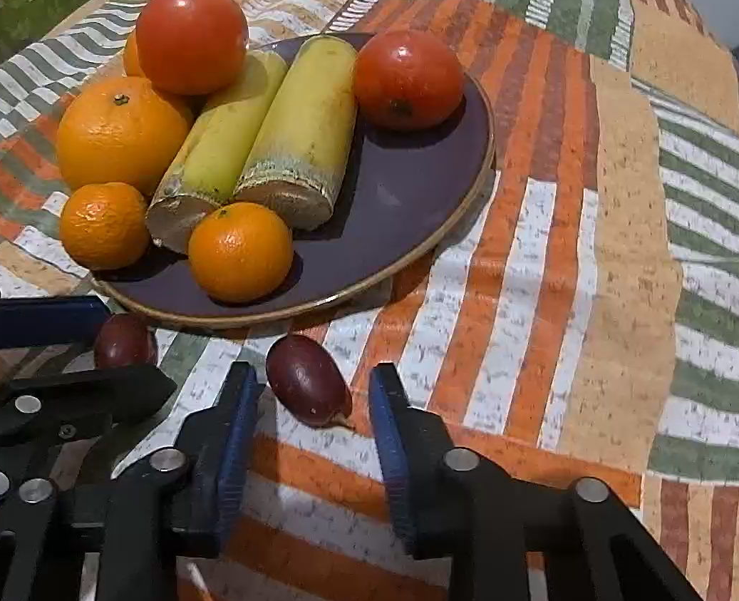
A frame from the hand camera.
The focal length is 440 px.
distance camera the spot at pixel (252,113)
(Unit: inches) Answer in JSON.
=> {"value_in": 6.6}
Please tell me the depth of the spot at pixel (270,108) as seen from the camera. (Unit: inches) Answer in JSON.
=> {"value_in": 6.6}
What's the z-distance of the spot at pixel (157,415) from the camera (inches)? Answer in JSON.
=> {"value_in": 4.9}
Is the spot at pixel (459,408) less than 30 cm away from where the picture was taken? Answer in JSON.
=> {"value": true}
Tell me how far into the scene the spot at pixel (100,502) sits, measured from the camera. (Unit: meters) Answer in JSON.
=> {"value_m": 0.063}
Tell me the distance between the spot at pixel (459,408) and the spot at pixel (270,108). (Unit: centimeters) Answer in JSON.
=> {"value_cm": 13.7}
